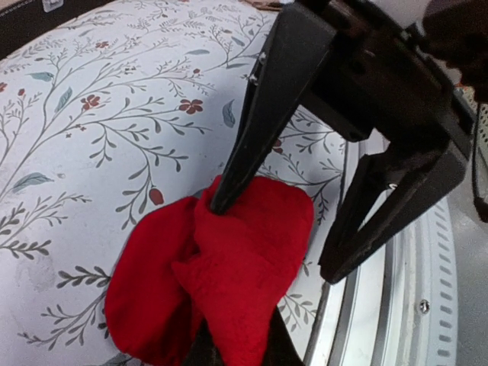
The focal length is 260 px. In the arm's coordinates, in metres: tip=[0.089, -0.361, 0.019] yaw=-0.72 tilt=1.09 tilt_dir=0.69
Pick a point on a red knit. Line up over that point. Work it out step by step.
Red knit: pixel (245, 267)
Spot straight below the gripper: (242, 310)
Gap right in the picture ≈ -0.009 m
Gap up in the picture ≈ 0.010 m
Picture right, in the arm's axes = (cos(yaw), sin(yaw)) = (cos(-0.72), sin(-0.72)) = (0.752, -0.659)
Picture up, in the arm's axes = (-sin(yaw), cos(yaw)) = (0.659, 0.752)
Move = gap right * picture right + gap up * picture up = -0.009 * (0.752, -0.659) + 0.010 * (0.659, 0.752) = (0.000, 0.013) m
Target = tip + move = (0.089, -0.361) + (0.000, 0.013) = (0.089, -0.348) m
Length of the move = sqrt(0.000^2 + 0.013^2) = 0.013 m
Lined up to begin with (within 0.02 m)? 0.013 < 0.02, so yes
